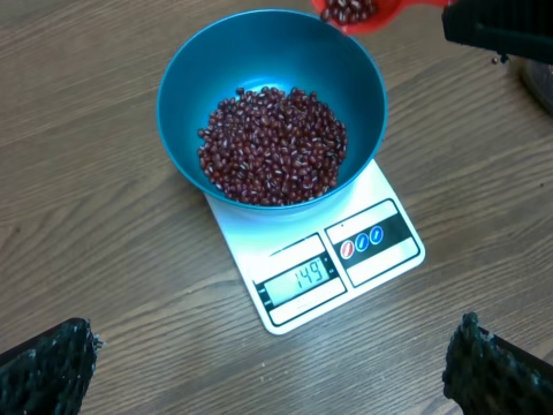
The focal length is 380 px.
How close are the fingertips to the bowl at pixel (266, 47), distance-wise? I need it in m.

0.288

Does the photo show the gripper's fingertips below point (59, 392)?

no

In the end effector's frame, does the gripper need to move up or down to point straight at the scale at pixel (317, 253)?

down

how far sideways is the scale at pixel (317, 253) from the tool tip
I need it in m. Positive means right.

0.034

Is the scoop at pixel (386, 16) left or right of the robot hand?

right

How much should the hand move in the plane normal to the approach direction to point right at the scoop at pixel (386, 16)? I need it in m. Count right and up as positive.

(0.058, 0.077)

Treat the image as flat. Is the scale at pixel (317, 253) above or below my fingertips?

above

